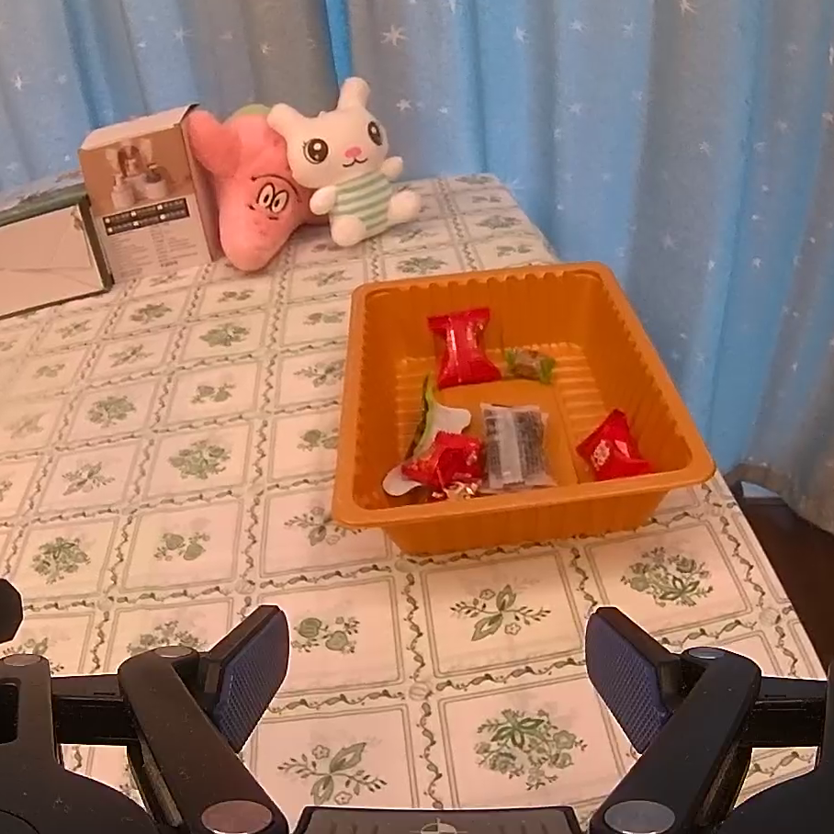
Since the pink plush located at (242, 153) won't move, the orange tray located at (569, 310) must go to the left in the image to meet it.
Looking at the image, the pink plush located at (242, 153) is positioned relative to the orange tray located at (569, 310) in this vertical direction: up.
